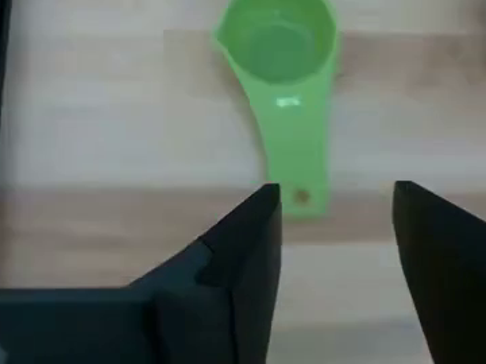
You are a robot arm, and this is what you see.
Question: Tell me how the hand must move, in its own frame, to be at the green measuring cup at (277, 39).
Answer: left: 2.2 cm, up: 1.6 cm and forward: 15.9 cm

